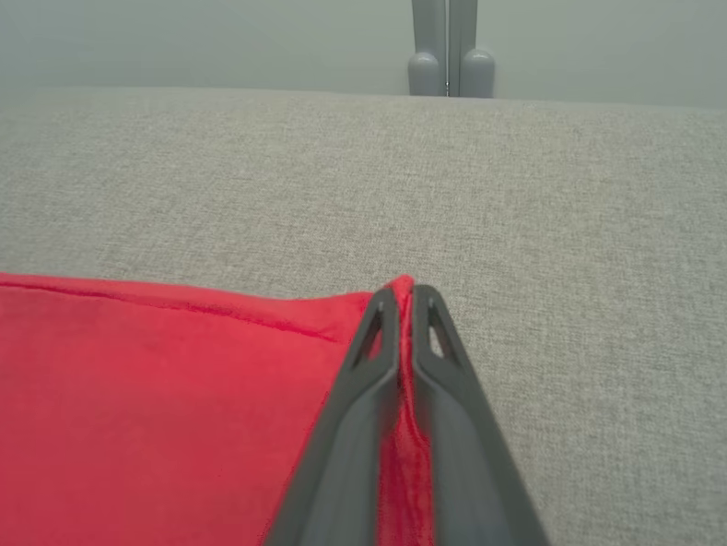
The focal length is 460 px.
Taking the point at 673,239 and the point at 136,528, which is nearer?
the point at 136,528

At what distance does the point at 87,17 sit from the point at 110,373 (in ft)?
2.10

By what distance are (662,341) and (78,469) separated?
0.698ft

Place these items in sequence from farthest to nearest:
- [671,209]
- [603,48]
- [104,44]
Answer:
[104,44]
[603,48]
[671,209]

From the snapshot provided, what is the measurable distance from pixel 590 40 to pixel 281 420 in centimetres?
52.8

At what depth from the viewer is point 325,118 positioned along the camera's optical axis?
0.931 feet

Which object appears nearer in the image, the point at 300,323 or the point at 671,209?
the point at 300,323

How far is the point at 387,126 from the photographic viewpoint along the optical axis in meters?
0.27

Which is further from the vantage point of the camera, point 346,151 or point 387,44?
point 387,44

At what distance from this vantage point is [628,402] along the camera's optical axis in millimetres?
153

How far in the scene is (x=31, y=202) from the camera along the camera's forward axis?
0.854 feet

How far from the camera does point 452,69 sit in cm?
55.2

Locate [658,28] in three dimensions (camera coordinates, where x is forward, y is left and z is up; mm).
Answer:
(449, -312, 259)

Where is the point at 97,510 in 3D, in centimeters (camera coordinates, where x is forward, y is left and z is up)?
(14.9, 8.5, -7.6)

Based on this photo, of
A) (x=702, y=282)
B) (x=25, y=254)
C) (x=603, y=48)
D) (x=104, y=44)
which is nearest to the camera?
(x=702, y=282)

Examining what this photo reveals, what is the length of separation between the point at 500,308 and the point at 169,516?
0.447ft

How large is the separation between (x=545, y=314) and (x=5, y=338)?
0.734ft

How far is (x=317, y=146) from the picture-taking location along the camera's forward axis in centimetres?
26.4

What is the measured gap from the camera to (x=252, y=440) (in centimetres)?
15.5

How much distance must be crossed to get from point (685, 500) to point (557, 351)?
2.32 inches

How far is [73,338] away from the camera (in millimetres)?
191

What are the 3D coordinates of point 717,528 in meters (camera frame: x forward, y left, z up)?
(0.129, -0.107, -0.077)

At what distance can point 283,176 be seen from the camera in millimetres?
247
